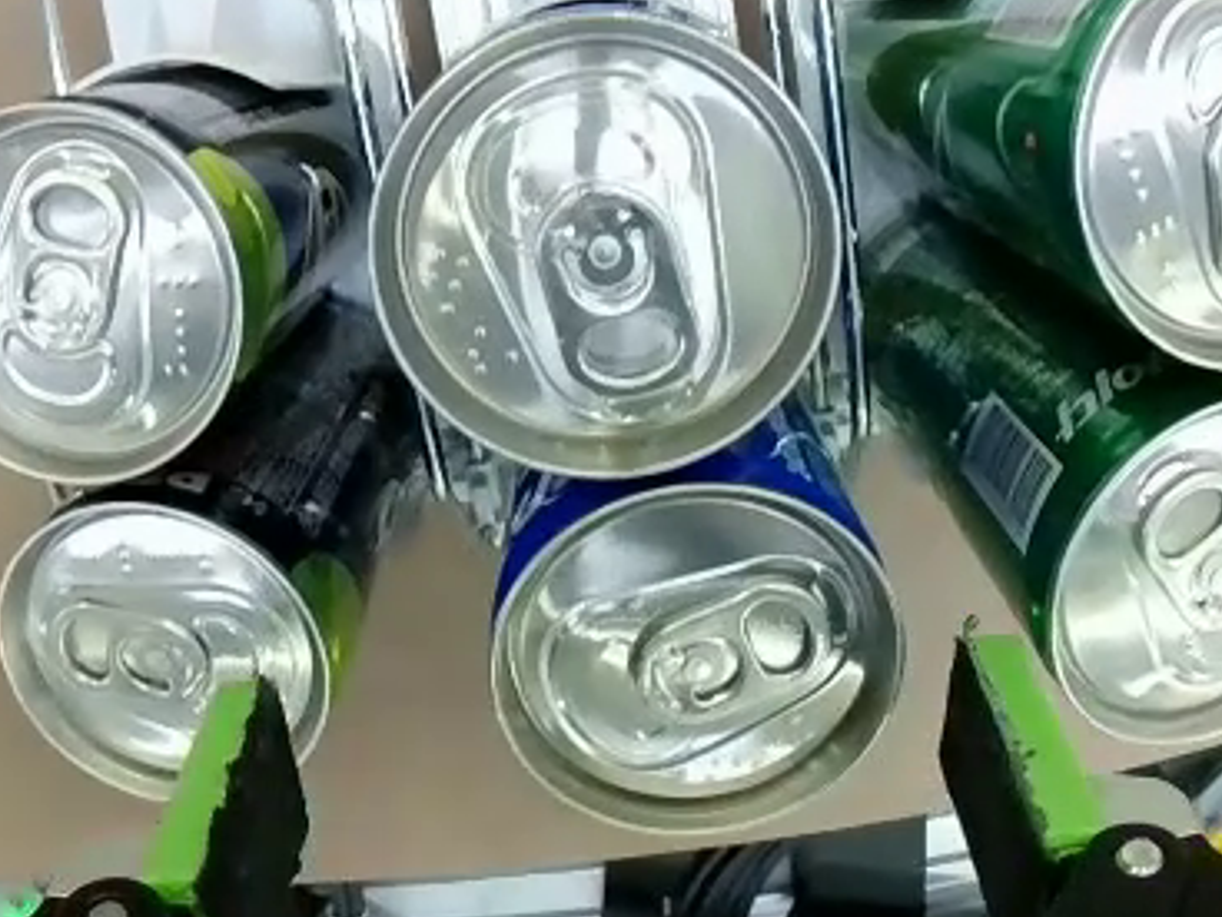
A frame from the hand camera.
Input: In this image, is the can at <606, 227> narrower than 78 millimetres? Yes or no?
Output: Yes
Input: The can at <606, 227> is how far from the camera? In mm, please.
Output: 126 millimetres
